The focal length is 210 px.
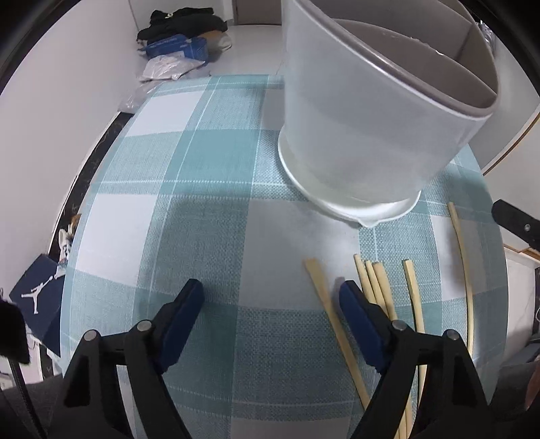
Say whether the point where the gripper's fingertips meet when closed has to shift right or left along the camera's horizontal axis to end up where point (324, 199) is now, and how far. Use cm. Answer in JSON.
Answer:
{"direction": "right", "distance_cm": 3.4}

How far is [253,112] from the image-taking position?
177mm

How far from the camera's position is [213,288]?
119mm

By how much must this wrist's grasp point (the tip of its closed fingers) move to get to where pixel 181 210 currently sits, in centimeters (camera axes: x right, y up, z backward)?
(-6.3, 4.9, -0.8)

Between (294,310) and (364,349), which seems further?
(294,310)

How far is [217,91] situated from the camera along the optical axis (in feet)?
0.635

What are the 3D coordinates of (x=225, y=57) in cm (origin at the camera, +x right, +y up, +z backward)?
(-30.2, 117.4, -102.6)

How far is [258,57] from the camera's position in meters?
1.008

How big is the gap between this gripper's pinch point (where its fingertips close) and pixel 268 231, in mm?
34

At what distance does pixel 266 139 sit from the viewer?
0.163 meters

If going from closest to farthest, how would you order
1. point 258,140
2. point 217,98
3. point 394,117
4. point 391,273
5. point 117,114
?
1. point 394,117
2. point 391,273
3. point 258,140
4. point 217,98
5. point 117,114

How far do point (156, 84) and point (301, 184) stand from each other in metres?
1.066

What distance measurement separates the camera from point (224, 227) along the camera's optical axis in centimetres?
13.4

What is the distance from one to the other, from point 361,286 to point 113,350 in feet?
0.445

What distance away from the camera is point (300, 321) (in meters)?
0.112

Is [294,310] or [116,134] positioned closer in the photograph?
[294,310]

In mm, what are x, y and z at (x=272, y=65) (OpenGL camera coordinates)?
(19, 985, -957)

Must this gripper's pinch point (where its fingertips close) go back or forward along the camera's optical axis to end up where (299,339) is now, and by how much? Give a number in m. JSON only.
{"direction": "back", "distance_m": 0.022}

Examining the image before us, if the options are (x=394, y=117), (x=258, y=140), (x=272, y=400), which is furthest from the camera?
(x=258, y=140)

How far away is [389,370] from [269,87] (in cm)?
25.7

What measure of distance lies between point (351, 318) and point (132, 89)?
4.216ft

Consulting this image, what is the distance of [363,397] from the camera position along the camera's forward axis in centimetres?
8.9

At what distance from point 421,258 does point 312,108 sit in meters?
0.128

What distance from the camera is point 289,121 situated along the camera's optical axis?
0.103m

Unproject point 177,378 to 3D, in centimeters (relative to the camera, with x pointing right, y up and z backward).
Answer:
(-5.8, -9.2, -9.7)

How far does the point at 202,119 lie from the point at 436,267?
0.797 ft
